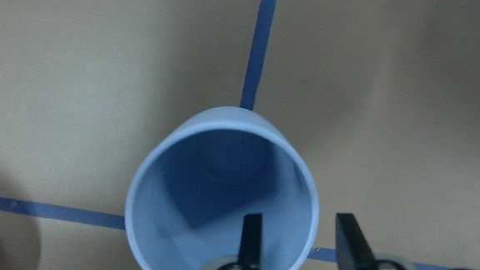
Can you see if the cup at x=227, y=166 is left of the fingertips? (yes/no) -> yes
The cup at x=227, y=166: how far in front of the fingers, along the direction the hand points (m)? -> 0.099 m
